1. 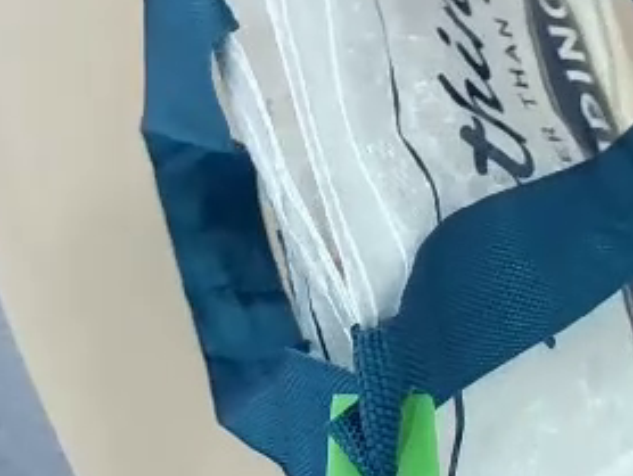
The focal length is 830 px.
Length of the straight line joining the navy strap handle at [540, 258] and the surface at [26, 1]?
16.0 inches
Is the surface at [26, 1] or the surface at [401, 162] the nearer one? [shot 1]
the surface at [401, 162]
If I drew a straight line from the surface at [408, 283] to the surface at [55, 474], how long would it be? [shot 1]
73.2 inches
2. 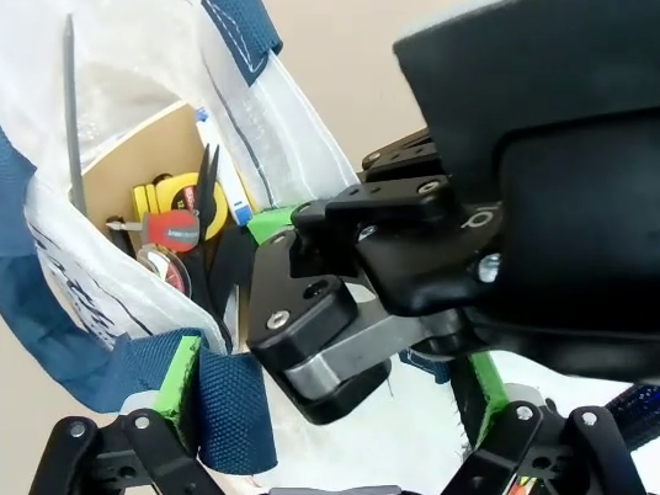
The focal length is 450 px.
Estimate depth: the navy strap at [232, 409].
4.8 inches
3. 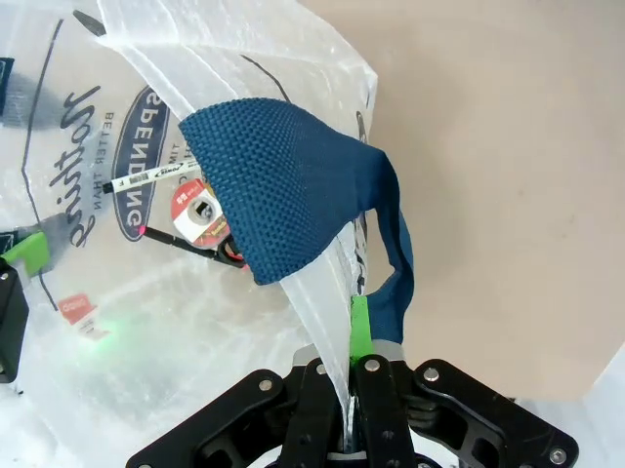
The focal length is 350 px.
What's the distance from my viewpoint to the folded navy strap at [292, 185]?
3.5 inches
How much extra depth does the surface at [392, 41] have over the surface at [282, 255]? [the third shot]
8.1 inches
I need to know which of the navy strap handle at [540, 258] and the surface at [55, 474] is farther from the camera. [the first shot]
the surface at [55, 474]
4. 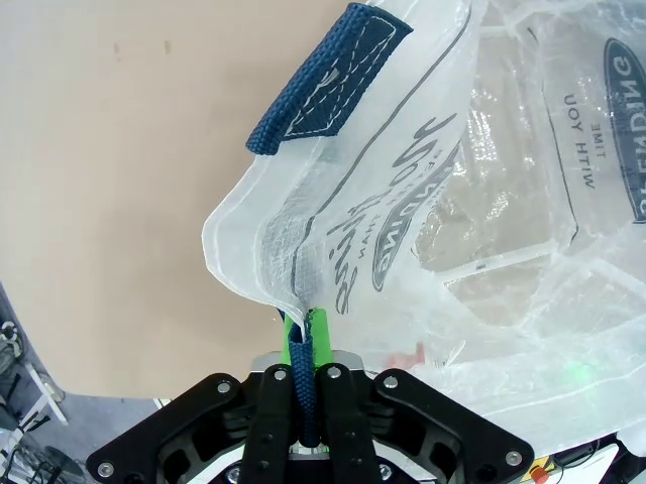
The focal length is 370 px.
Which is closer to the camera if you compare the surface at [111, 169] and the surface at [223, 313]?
the surface at [111, 169]
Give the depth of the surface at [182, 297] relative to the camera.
14.5 inches
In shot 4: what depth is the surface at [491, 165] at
12.0 inches
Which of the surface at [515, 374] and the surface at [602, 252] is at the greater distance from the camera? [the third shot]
the surface at [515, 374]
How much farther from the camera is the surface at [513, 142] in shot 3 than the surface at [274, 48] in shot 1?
6.8 inches
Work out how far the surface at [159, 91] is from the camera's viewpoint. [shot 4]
11.8 inches
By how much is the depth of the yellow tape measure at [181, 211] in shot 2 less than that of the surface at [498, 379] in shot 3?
2.4 inches
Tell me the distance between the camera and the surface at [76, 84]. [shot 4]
11.5 inches
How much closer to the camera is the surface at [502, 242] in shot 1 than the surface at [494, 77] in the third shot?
5.0 inches
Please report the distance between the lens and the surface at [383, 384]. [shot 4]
4.2 inches
